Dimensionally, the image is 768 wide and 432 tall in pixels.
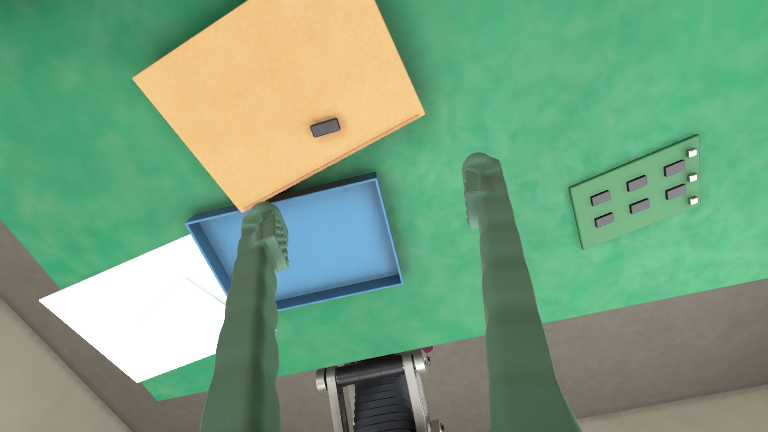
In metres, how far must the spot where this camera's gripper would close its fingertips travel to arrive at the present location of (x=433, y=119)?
0.279

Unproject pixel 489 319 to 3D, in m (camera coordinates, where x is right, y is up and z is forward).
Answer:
(0.025, -0.024, 0.075)

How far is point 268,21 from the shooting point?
1.047 feet

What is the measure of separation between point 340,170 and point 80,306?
484 mm

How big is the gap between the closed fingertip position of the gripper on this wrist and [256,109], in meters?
0.251

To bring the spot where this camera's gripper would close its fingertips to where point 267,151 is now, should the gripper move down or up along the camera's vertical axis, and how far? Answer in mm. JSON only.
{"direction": "up", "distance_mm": 66}

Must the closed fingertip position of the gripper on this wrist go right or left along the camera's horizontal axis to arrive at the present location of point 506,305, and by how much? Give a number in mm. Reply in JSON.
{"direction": "right", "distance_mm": 36}

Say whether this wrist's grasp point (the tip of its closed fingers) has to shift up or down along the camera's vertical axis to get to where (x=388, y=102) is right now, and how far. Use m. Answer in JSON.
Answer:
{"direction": "up", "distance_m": 0.117}

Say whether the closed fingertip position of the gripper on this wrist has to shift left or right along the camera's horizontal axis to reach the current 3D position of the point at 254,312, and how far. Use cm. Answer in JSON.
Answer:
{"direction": "left", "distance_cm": 3.2}

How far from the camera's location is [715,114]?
431mm

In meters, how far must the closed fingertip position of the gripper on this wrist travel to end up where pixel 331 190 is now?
0.260

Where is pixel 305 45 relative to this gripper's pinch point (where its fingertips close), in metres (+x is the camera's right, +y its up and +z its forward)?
(-0.074, 0.166, 0.157)

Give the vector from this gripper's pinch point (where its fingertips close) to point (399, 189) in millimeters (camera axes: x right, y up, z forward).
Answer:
(29, 28, 284)

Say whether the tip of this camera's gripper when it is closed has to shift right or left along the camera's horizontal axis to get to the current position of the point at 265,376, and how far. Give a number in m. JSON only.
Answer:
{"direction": "left", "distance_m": 0.022}

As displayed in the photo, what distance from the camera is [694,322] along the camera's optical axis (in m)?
1.674

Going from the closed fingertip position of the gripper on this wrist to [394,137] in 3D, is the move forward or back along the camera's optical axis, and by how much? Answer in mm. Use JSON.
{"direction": "forward", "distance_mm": 252}

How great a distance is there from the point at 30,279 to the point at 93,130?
5.109 ft

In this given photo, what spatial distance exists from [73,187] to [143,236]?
103mm

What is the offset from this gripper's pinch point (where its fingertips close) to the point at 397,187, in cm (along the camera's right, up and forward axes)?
(2.6, 3.1, 28.3)

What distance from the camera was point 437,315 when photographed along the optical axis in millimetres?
565
